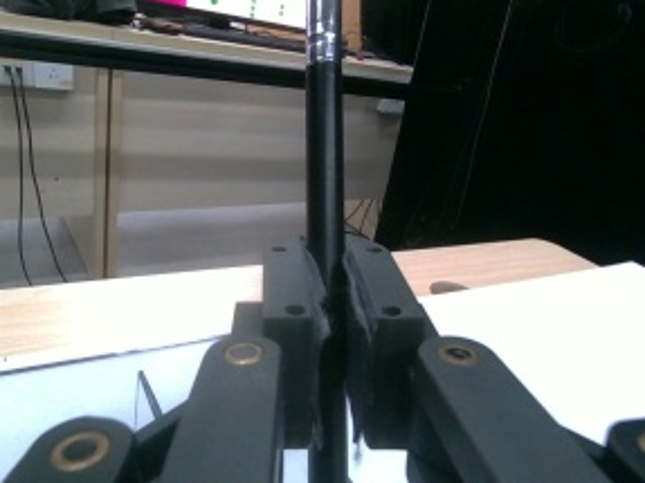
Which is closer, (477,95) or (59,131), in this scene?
(59,131)

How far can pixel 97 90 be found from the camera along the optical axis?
3.940 feet

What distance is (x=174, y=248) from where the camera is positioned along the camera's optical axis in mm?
1715

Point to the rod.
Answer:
(322,147)

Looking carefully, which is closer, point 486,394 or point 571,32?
point 486,394

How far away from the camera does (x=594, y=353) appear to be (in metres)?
0.370

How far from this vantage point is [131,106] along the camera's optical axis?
4.239 ft

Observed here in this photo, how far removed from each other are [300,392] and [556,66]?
1.571 meters

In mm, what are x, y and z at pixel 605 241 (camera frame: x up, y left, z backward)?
(0, -713, -1304)

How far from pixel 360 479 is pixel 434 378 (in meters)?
0.172

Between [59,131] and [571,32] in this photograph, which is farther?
[571,32]

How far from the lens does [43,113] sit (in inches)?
44.84

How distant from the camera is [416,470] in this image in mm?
76

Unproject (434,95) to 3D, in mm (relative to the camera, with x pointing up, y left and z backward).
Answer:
(409, -310, -1405)

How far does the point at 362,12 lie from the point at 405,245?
1.285 meters

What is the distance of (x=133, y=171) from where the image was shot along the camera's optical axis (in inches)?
54.34

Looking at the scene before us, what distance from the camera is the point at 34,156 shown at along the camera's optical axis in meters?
1.169

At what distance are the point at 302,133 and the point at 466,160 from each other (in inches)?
21.79
